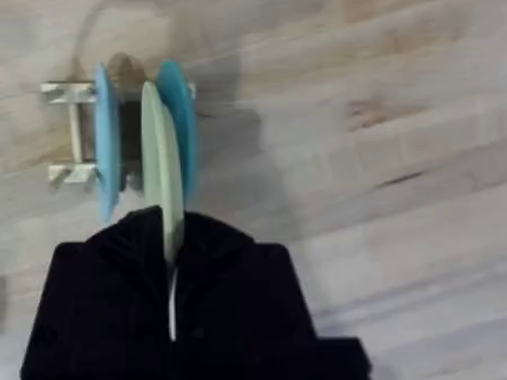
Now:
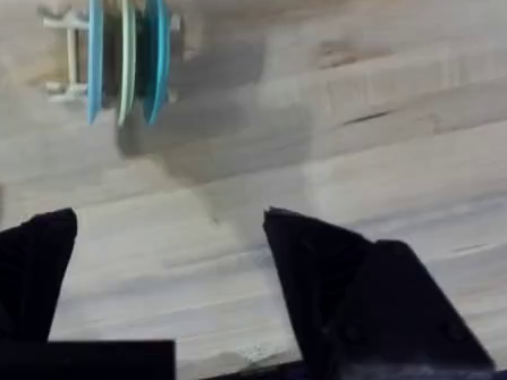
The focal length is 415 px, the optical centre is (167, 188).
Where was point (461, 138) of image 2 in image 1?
[501, 194]
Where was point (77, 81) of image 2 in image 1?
[83, 159]
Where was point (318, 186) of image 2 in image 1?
[351, 253]
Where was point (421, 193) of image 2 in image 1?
[461, 253]
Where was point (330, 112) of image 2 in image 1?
[361, 176]
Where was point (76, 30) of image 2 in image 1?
[79, 103]
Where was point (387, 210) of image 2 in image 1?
[425, 273]
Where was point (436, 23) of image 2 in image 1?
[470, 75]
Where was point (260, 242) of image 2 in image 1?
hidden
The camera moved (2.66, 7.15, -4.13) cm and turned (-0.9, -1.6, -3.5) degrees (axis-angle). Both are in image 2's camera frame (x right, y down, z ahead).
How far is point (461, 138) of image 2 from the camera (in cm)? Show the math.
In image 1: (501, 194)
Lens distortion: small
Without the rotation = (501, 194) rotated by (0.9, 1.6, 3.5) degrees = (520, 209)
Disparity in y = 209 − 138 = 71 px
Pixels from centre = 209 − 188 = 21 px
Depth = (focal length × move down − pixels from centre × move ahead) / disparity = (415 × 7.15 − 21 × (-4.13)) / 71 = (2967.25 − (-86.73)) / 71 = 3053.98 / 71 = 43.0 cm
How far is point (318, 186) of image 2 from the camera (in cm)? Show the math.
In image 1: (351, 253)
Lens distortion: small
Without the rotation = (351, 253) rotated by (0.9, 1.6, 3.5) degrees = (360, 259)
Disparity in y = 259 − 186 = 73 px
Pixels from centre = 259 − 188 = 71 px
Depth = (focal length × move down − pixels from centre × move ahead) / disparity = (415 × 7.15 − 71 × (-4.13)) / 73 = (2967.25 − (-293.23)) / 73 = 3260.48 / 73 = 44.7 cm
